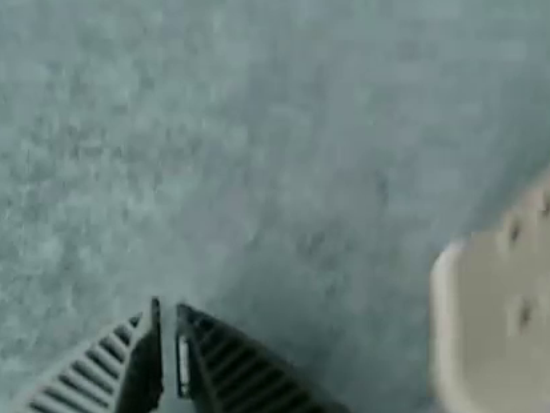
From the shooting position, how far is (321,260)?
0.581 feet

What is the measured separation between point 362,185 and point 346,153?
0.036 ft

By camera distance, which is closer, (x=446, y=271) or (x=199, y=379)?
(x=199, y=379)

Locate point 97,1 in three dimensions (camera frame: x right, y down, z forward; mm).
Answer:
(-55, -64, 184)

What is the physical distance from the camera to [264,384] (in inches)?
3.86

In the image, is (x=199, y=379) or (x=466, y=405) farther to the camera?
(x=466, y=405)

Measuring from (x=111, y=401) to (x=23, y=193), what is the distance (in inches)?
3.42

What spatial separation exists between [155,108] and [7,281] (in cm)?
6.5

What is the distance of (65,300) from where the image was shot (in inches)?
6.06

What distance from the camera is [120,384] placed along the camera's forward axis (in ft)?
0.315

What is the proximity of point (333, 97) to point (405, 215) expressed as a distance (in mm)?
43

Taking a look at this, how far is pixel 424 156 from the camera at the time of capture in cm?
19.7

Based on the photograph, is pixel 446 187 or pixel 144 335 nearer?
pixel 144 335

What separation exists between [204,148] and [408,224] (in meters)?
0.066

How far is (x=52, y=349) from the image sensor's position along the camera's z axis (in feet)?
0.489

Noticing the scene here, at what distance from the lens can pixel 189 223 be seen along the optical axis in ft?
0.557

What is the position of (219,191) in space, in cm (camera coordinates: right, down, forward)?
(-1.6, -0.4, 17.5)

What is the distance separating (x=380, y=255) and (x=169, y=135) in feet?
0.234

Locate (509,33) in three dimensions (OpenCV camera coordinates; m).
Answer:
(0.081, -0.060, 0.221)

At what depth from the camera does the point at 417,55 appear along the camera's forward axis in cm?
20.9

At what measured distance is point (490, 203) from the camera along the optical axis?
197mm
